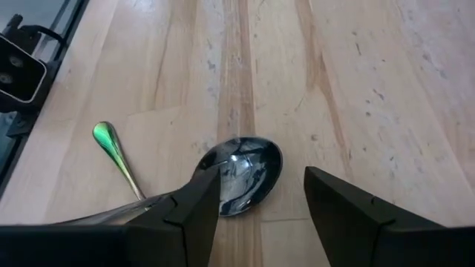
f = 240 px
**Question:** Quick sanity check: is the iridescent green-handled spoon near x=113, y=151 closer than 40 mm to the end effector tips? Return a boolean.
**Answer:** False

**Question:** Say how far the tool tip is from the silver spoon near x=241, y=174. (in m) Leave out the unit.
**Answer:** 0.013

